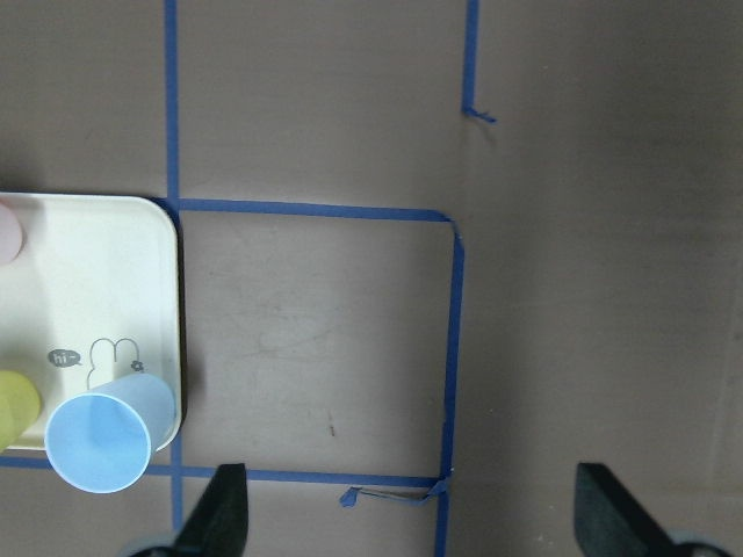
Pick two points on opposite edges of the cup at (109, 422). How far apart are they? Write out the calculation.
Physical size ≈ 7.6 cm
Edges: (94, 388), (134, 480)
Size in the image = sqrt((134 - 94)^2 + (480 - 388)^2) = 100 px
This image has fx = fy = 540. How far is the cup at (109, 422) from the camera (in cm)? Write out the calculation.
Distance = focal length * physical size / size in the image = 540 * 7.6 / 100 = 41.0 cm
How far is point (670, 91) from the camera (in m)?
0.436
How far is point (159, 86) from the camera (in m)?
0.437
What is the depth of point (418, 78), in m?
0.435
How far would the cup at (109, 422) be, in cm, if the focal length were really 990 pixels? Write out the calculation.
Distance = focal length * physical size / size in the image = 990 * 7.6 / 100 = 75.2 cm
